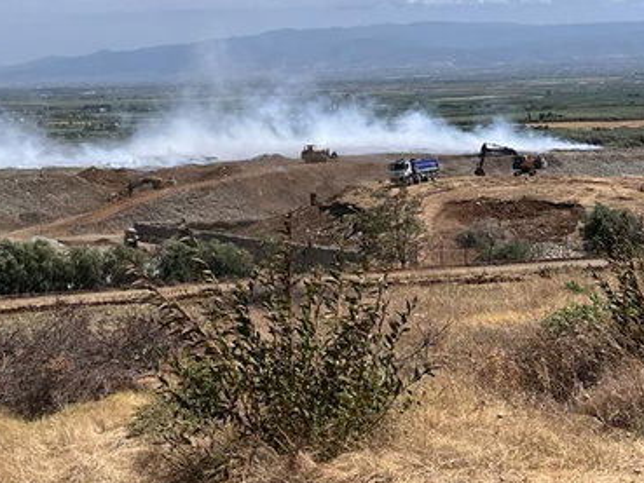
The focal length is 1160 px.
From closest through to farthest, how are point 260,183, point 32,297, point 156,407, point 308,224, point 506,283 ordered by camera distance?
point 156,407
point 506,283
point 32,297
point 308,224
point 260,183

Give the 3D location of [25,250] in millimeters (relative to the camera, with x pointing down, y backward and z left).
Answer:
(308, -37045, 9664)

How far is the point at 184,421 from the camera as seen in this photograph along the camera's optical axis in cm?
889

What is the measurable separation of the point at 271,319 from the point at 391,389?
982mm

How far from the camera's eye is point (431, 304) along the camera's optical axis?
826 inches

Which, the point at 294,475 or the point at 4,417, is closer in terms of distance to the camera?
the point at 294,475

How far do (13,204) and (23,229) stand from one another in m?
3.59

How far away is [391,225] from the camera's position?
3557 cm

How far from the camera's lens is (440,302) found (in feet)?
70.2

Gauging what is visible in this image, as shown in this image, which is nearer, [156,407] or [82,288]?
[156,407]

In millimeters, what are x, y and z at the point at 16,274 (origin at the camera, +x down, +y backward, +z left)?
(1074, -35949, 9654)

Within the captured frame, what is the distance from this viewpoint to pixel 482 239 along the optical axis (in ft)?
135

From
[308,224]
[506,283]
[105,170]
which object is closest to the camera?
[506,283]

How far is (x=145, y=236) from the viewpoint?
158 feet

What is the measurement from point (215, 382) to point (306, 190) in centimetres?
5190

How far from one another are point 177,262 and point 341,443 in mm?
27805

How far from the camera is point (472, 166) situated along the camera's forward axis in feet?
222

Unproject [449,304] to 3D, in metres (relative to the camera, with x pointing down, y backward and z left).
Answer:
(1.10, -20.80, -2.22)

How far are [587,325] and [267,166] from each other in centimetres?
5571

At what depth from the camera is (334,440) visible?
313 inches

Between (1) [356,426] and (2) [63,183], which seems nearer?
(1) [356,426]

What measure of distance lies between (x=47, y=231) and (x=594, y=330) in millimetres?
46671

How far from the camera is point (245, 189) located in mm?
58625
